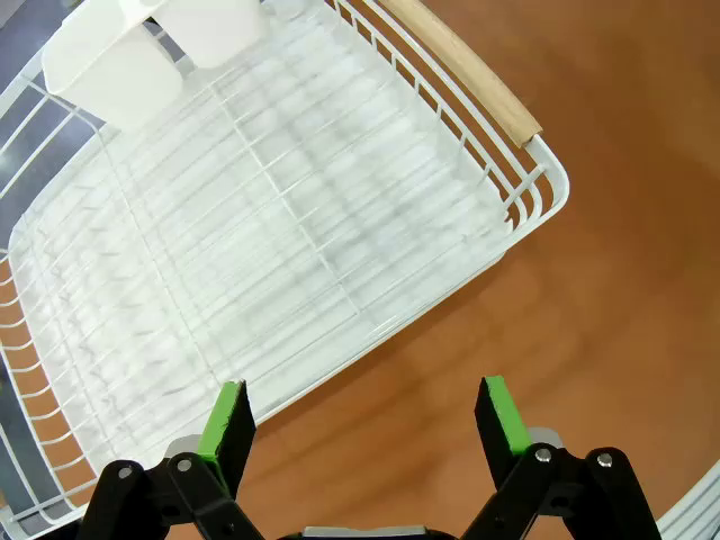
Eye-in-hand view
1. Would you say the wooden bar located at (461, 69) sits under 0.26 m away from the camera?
yep
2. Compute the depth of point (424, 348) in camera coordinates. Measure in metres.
0.285 m
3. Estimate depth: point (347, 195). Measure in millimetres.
303 mm
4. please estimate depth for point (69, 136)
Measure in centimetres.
35.0 cm
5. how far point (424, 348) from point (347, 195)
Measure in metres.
0.127 m
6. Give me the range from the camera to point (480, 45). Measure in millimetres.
305 mm
